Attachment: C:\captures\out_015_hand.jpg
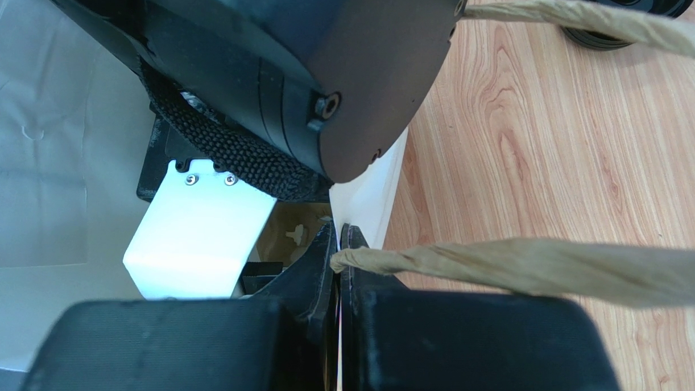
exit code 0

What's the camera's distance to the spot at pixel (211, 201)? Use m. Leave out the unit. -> 0.153
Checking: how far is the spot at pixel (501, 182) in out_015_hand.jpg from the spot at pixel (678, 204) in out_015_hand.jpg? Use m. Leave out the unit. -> 0.154
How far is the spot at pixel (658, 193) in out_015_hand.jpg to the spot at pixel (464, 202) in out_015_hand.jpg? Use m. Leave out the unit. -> 0.172
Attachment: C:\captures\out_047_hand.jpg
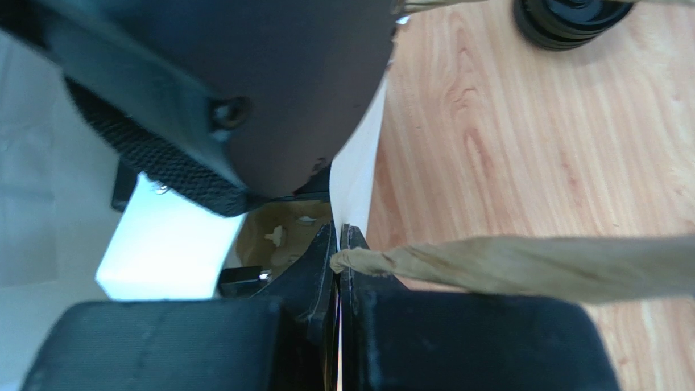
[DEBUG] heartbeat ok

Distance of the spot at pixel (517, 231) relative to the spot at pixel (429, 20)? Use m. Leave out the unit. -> 0.228
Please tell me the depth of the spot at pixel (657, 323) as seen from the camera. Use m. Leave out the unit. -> 0.352
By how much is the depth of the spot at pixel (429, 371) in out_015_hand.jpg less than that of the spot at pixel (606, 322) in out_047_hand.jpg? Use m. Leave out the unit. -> 0.324
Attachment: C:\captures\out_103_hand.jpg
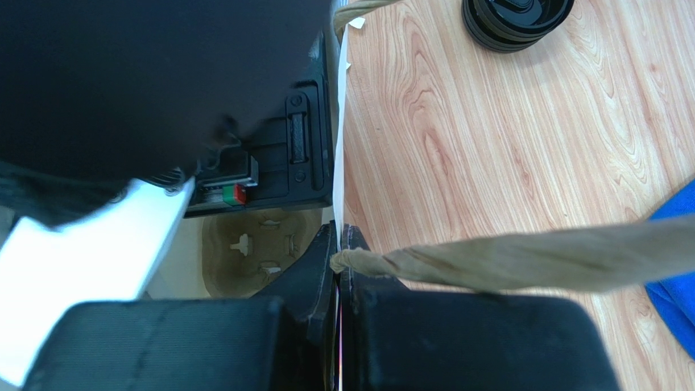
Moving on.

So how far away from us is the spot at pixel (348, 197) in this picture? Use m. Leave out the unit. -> 0.371
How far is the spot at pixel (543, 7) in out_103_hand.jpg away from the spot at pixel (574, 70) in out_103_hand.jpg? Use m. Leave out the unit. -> 0.080
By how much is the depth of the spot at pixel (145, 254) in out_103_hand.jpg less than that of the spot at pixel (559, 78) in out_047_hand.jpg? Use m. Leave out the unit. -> 0.246
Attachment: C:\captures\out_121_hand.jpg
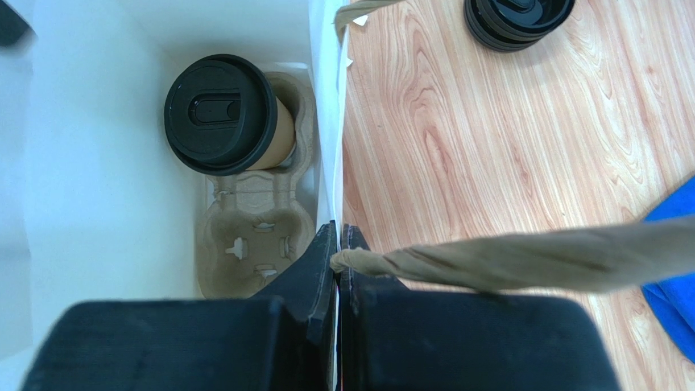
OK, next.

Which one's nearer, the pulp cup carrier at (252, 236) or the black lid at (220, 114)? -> black lid
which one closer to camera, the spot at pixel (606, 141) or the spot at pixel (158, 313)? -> spot at pixel (158, 313)
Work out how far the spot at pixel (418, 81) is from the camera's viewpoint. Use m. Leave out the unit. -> 0.378
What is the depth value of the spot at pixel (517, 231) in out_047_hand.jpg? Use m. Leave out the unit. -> 0.360
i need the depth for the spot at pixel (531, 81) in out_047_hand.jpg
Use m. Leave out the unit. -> 0.362
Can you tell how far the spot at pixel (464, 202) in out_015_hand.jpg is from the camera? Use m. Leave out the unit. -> 0.357
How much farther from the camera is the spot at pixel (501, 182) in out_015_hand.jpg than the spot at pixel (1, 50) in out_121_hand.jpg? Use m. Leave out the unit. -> 0.206
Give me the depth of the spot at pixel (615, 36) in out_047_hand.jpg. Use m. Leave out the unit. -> 0.359
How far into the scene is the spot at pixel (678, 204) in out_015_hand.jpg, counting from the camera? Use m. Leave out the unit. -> 0.336
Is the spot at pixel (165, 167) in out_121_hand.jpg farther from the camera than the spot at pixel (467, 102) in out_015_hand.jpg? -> no
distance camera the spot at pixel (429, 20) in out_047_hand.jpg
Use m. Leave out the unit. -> 0.368
